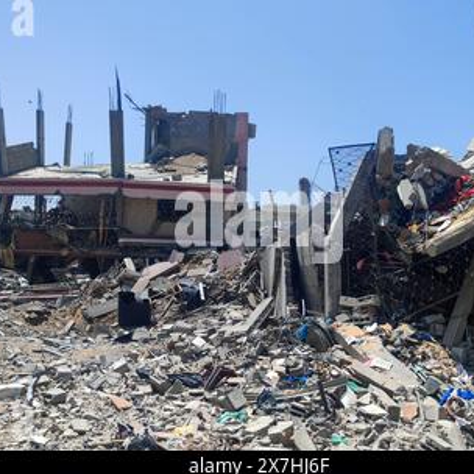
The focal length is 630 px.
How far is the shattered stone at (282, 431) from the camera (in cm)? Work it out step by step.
Opposite edges: (267, 433), (293, 433)
Actual span ~ 23.3 cm
Apparent span = 293 - 267 = 26 px
Depth = focal length * actual span / apparent span = 630 * 23.3 / 26 = 564.6 cm
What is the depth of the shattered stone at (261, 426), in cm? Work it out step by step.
Opposite edges: (245, 431), (274, 418)
Actual span ~ 30.2 cm
Apparent span = sqrt((274 - 245)**2 + (431 - 418)**2) = 32 px
Depth = focal length * actual span / apparent span = 630 * 30.2 / 32 = 594.6 cm
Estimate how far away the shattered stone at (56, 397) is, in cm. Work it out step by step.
Opposite edges: (43, 398), (67, 393)
Actual span ~ 26.7 cm
Apparent span = sqrt((67 - 43)**2 + (398 - 393)**2) = 25 px
Depth = focal length * actual span / apparent span = 630 * 26.7 / 25 = 672.8 cm
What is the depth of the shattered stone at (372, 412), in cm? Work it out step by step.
Opposite edges: (359, 406), (387, 415)
Actual span ~ 30.2 cm
Apparent span = sqrt((387 - 359)**2 + (415 - 406)**2) = 29 px
Depth = focal length * actual span / apparent span = 630 * 30.2 / 29 = 656.1 cm
